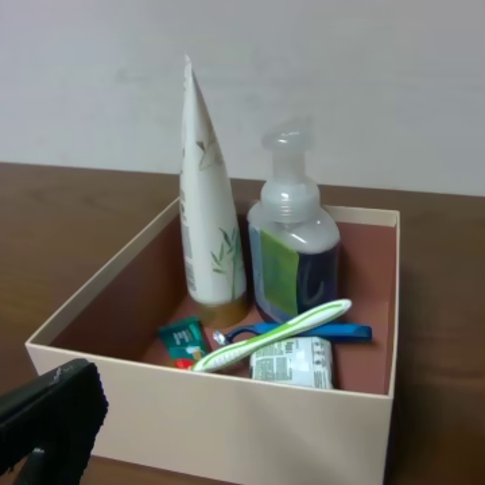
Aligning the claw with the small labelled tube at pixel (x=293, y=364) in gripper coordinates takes 9 millimeters left and 122 millimeters down.
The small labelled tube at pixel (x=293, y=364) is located 199 millimeters from the end effector's fingertips.
